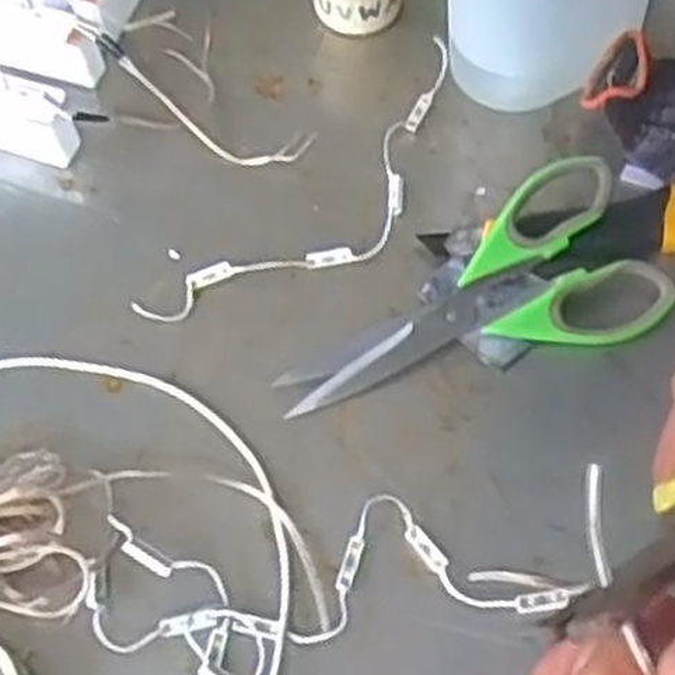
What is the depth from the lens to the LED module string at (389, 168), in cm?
65.7
